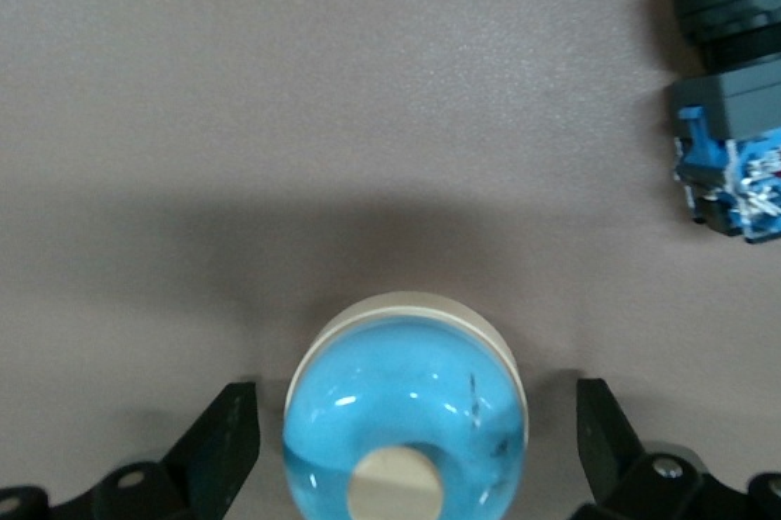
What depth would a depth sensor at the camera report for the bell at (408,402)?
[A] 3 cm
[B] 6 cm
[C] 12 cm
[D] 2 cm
C
